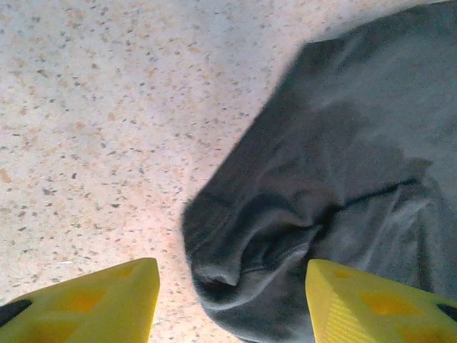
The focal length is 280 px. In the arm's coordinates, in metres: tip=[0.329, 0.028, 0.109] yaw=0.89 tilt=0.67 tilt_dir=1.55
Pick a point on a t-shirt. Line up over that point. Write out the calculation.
T-shirt: pixel (285, 236)
Where the gripper would land: (151, 214)
Offset right in the image ≈ 0.099 m
Offset up in the image ≈ -0.027 m
Image right, in the arm's axes = (cos(yaw), sin(yaw)) = (cos(0.89), sin(0.89)) = (0.629, 0.777)
Image up, in the arm's axes = (-sin(yaw), cos(yaw)) = (-0.777, 0.629)
Move = offset right × image right + offset up × image up = 0.099 × (0.629, 0.777) + (-0.027) × (-0.777, 0.629) = (0.083, 0.060) m
New position = tip + move = (0.329, 0.028) + (0.083, 0.060) = (0.412, 0.088) m
Length of the move = √(0.083² + 0.060²) = 0.102 m
Lined up before the move (within 0.02 m)? 0.102 ≥ 0.02, so no
